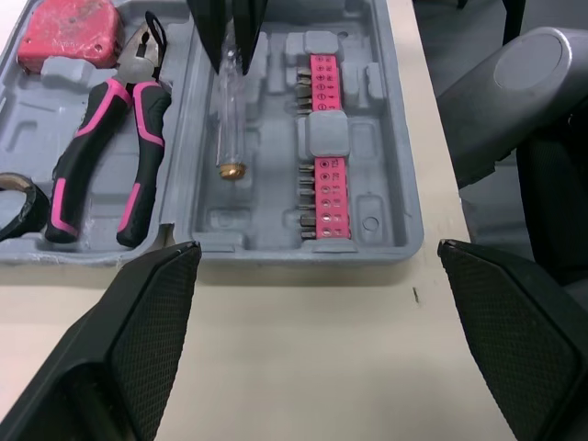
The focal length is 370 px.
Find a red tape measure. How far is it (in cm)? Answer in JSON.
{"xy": [70, 32], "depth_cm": 23.3}
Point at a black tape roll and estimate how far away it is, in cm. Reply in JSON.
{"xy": [14, 206], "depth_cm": 19.4}
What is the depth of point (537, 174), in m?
0.354
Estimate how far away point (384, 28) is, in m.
0.227
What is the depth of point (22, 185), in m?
0.195
